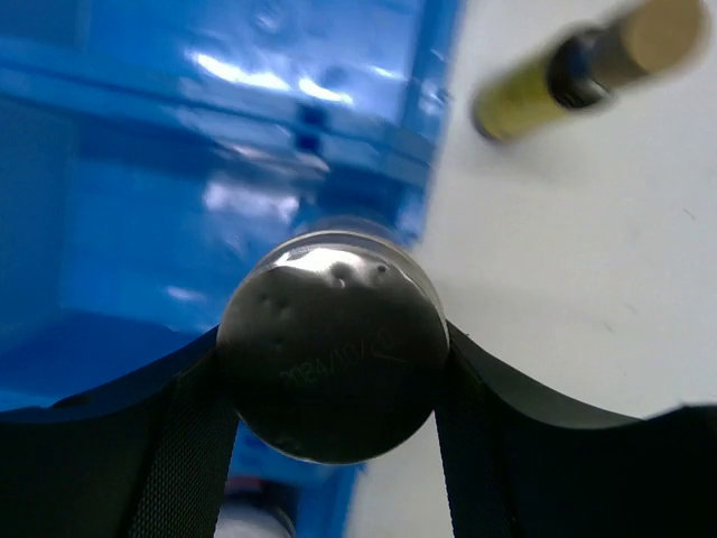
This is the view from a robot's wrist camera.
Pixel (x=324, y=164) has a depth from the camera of 191 mm.
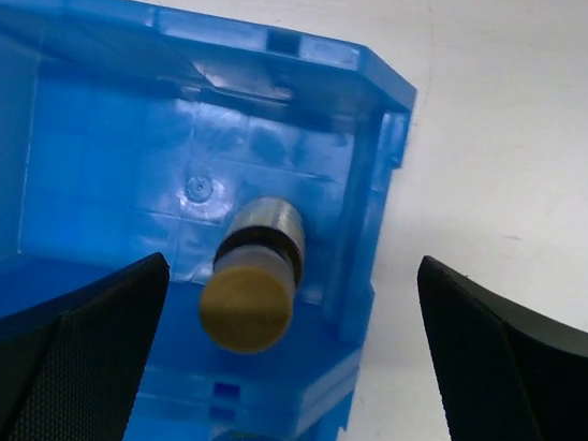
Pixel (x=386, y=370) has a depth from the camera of 291 mm.
